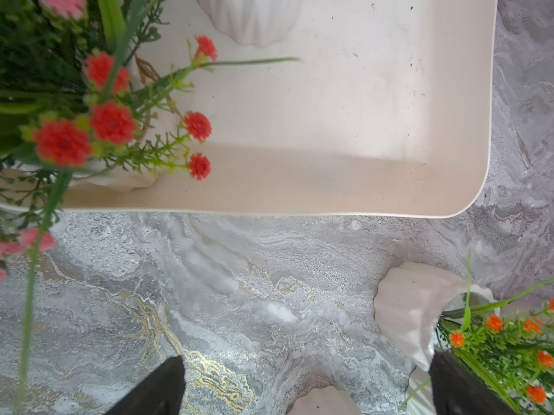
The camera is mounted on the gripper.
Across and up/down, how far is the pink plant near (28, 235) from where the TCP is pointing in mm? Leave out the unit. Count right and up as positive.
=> (-102, 43)
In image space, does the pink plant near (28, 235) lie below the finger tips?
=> no
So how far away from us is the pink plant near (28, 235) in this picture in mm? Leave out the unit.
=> 92
